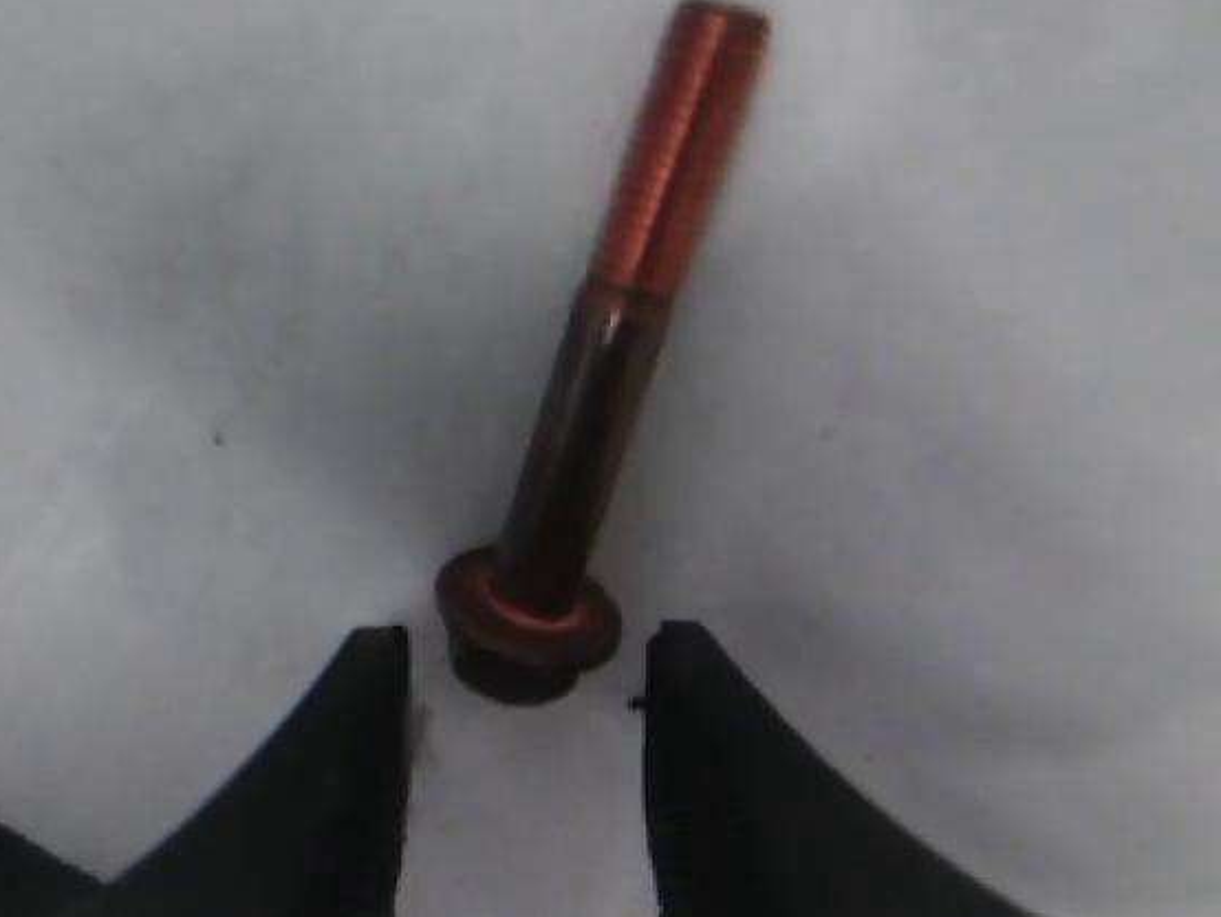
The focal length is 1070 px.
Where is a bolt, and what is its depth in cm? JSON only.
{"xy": [616, 349], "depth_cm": 11.1}
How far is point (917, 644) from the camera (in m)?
0.139
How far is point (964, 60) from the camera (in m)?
0.105
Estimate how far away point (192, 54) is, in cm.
10.0
